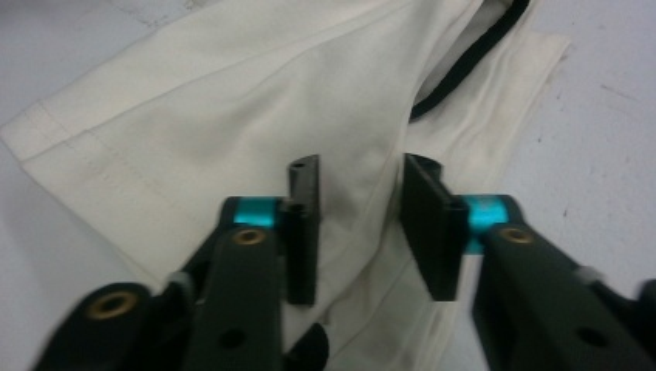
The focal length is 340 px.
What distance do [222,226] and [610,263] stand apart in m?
0.118

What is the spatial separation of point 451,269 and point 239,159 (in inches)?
3.24

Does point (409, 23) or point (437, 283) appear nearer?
point (437, 283)

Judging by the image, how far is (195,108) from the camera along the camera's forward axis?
14.0 centimetres

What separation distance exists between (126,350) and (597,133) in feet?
0.542

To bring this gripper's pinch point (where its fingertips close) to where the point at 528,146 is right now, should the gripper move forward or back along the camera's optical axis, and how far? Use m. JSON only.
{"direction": "forward", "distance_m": 0.019}

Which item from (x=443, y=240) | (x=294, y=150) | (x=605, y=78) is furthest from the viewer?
(x=605, y=78)

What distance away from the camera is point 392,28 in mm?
160

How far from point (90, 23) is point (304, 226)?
22.6 cm

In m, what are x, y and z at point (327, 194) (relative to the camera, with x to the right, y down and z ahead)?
(0.000, 0.003, 0.109)

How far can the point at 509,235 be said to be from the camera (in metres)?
0.070

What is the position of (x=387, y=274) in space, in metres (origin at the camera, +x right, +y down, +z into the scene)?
(0.017, 0.026, 0.097)

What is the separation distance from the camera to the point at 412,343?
10.0 centimetres

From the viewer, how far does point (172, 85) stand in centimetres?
15.9

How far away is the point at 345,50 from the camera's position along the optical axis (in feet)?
0.508

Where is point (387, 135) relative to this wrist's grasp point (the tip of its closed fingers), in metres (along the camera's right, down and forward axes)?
(0.012, -0.024, 0.006)

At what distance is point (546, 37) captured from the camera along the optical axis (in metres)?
0.161

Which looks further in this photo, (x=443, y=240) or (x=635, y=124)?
(x=635, y=124)

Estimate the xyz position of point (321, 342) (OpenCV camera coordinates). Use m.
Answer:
(-0.002, 0.042, 0.088)

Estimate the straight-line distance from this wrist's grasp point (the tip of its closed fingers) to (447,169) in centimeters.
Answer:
3.4

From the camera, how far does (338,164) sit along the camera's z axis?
0.115 m

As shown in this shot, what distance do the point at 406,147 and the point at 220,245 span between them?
0.258 feet

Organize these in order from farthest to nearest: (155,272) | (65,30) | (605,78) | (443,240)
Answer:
(65,30) → (605,78) → (155,272) → (443,240)

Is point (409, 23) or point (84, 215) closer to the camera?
point (84, 215)

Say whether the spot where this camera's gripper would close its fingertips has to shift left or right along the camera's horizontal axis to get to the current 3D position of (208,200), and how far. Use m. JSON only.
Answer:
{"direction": "left", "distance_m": 0.050}

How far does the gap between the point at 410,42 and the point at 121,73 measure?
0.141 m

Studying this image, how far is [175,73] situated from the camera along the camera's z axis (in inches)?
6.48
